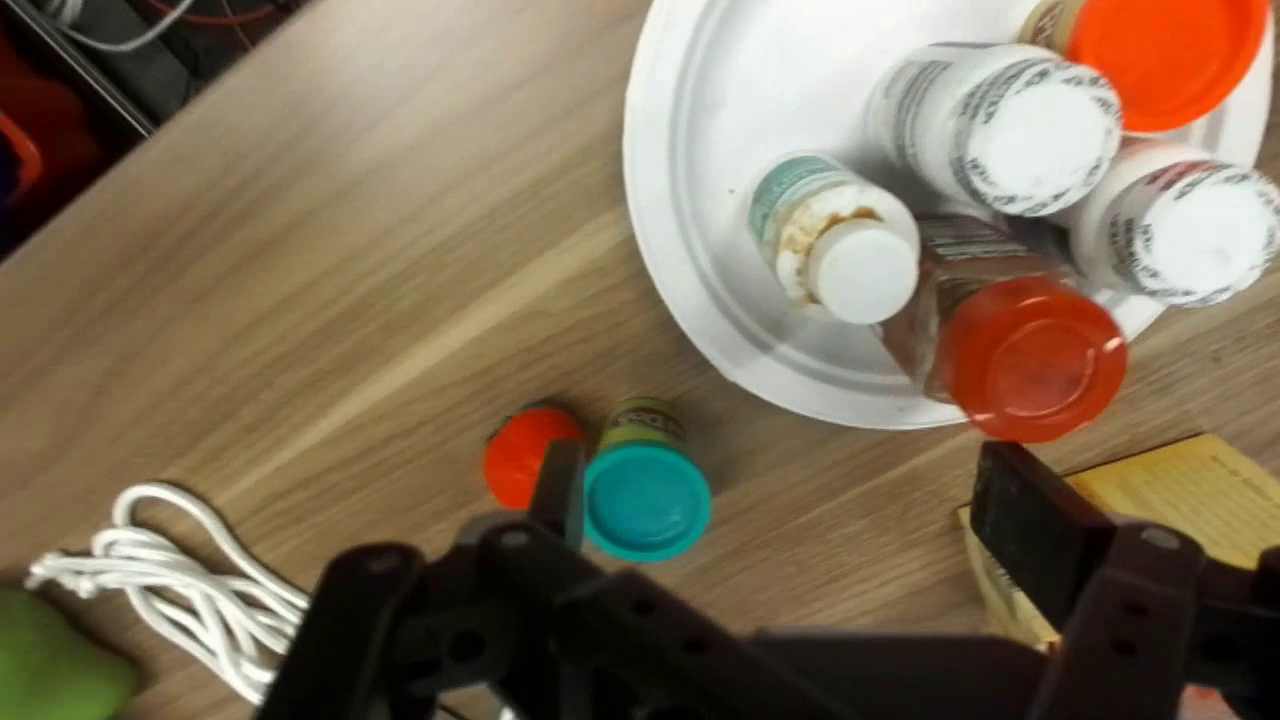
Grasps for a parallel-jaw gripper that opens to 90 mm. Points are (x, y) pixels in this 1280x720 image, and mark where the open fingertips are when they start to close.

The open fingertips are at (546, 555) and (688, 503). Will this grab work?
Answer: No

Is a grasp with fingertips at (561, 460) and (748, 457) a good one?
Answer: Yes

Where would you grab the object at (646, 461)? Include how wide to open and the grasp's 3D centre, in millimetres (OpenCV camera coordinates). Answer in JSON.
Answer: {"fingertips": [[578, 463], [731, 461]], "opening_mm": 63, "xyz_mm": [5, 40, 300]}

